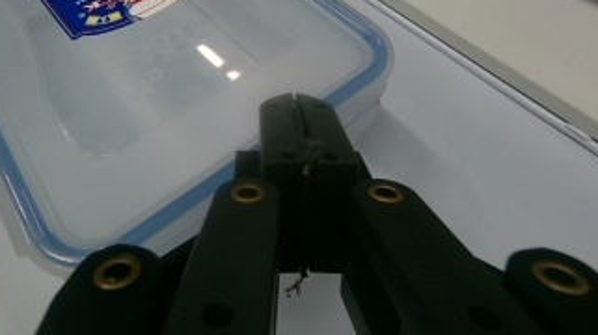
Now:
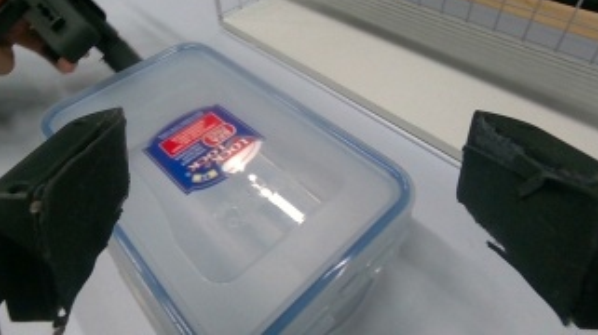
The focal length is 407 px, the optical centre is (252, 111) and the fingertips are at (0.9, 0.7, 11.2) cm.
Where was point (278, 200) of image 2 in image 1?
[198, 55]
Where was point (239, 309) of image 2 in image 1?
[118, 191]
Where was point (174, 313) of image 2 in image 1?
[17, 187]
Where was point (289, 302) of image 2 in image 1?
[190, 185]
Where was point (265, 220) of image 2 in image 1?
[175, 79]
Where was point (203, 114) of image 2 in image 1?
out of view
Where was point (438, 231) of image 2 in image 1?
[414, 127]
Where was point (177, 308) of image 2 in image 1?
[24, 180]
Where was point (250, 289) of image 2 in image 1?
[140, 164]
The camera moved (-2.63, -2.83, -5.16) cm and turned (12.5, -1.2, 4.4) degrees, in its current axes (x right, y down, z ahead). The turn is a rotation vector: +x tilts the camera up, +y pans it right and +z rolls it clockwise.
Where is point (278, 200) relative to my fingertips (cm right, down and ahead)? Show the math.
Same point in image 1: (198, 55)
Lens distortion: small
With the camera's turn undone = (198, 55) rotated by (-12.5, 1.2, -4.4) degrees = (206, 148)
Shift in x = 206 - 278 = -72 px
Pixels from centre = 206 - 252 = -46 px
Depth = (focal length × move right - pixels from centre × move ahead) / shift = (407 × (-2.63) - (-46) × (-5.16)) / (-72) = (-1070.41 - 237.36) / (-72) = -1307.77 / (-72) = 18.2 cm
Right of the camera = (x - centre x) × depth / focal length = (278 - 252) × 18.2 / 407 = 1.2 cm
Down from the camera = (y - centre y) × depth / focal length = (200 - 111) × 18.2 / 407 = 4.0 cm
Offset = (right, down, depth) - fingertips = (1.2, 4.0, 18.2) - (0.9, 0.7, 11.2) = (0.3, 3.3, 7.0) cm
Between the fingers? no
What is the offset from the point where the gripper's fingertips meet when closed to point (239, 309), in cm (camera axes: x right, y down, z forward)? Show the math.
Same point in image 1: (118, 191)
Lens distortion: small
With the camera's turn undone = (118, 191) rotated by (-12.5, 1.2, -4.4) degrees = (128, 299)
Shift in x = 128 - 239 = -111 px
Pixels from centre = 128 - 252 = -124 px
Depth = (focal length × move right - pixels from centre × move ahead) / shift = (407 × (-2.63) - (-124) × (-5.16)) / (-111) = (-1070.41 - 639.84) / (-111) = -1710.25 / (-111) = 15.4 cm
Right of the camera = (x - centre x) × depth / focal length = (239 - 252) × 15.4 / 407 = -0.5 cm
Down from the camera = (y - centre y) × depth / focal length = (309 - 111) × 15.4 / 407 = 7.5 cm
Offset = (right, down, depth) - fingertips = (-0.5, 7.5, 15.4) - (0.9, 0.7, 11.2) = (-1.4, 6.8, 4.2) cm
Between the fingers? no
